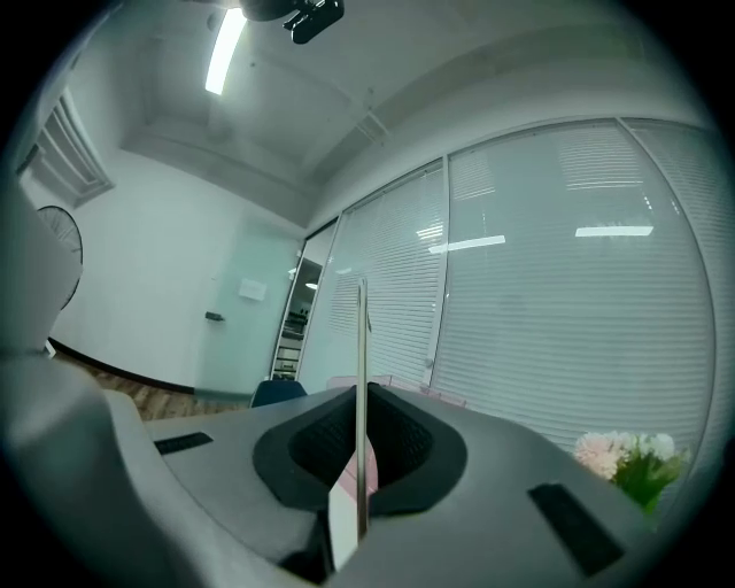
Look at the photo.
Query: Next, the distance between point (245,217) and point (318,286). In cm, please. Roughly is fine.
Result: 160 centimeters
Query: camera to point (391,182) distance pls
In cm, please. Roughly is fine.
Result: 127 centimeters
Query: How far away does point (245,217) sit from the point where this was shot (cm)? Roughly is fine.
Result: 197 centimeters
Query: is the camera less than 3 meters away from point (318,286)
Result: yes
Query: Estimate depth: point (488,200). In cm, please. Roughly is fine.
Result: 65 centimeters
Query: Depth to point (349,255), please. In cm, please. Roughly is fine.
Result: 138 centimeters
